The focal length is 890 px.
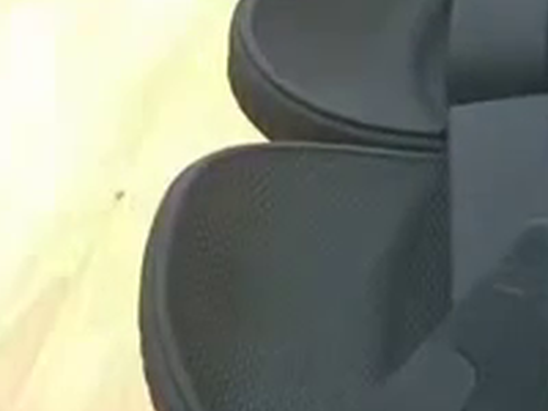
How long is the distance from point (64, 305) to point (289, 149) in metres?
0.207

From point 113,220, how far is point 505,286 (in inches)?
13.13

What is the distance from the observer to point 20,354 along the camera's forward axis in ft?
1.184

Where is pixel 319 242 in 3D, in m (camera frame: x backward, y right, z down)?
(-0.174, 0.009, 0.007)

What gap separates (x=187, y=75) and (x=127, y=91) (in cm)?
3.1

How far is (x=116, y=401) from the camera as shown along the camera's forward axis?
346 millimetres

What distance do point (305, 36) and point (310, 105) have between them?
2.6cm

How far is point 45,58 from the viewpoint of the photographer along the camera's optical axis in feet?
1.579

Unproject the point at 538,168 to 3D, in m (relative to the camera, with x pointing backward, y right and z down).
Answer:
(-0.158, 0.048, -0.007)

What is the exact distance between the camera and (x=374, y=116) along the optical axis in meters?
0.198

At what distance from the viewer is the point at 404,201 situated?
0.180 metres

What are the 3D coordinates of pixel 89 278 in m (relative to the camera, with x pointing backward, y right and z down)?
(-0.386, -0.070, 0.028)

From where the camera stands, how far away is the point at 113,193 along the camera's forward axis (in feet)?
1.372

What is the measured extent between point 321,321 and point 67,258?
0.248 m

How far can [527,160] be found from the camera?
0.526 ft

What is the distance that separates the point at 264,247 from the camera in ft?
0.568

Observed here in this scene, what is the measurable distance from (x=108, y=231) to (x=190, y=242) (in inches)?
9.26

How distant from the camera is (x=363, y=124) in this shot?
196 millimetres
